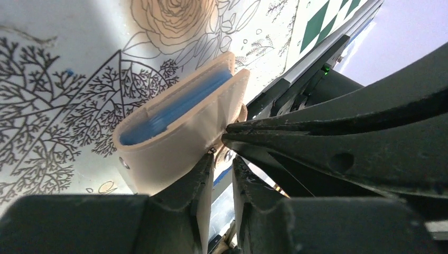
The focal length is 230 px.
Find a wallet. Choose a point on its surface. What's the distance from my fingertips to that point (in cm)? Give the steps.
Where the fingertips would meet: pixel (221, 158), depth ≈ 14.9 cm
Wallet: pixel (171, 130), depth ≈ 10.1 cm
Forward = object depth − fingertip depth = 10.1 − 14.9 = -4.8 cm
Right of the fingertips ≈ -2.1 cm
Down from the fingertips ≈ -1.8 cm
Straight-line distance = √(forward² + right² + down²) = √((-4.8)² + (-2.1)² + (-1.8)²) = 5.5 cm
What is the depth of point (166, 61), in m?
0.091
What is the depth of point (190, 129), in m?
0.111
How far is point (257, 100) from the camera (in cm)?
23.5
